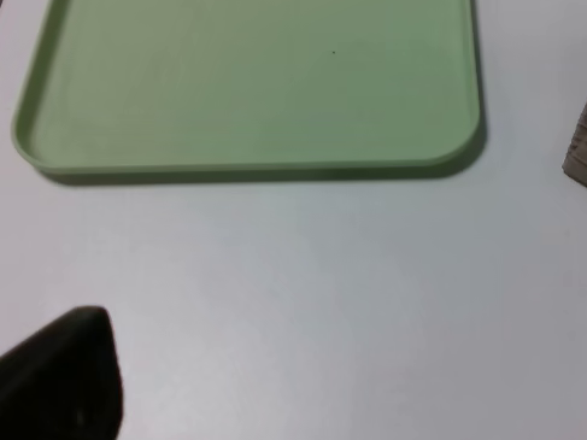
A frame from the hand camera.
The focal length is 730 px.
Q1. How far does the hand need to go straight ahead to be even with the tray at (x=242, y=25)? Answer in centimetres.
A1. Approximately 36.0 centimetres.

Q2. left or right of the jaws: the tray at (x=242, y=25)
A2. Easy: left.

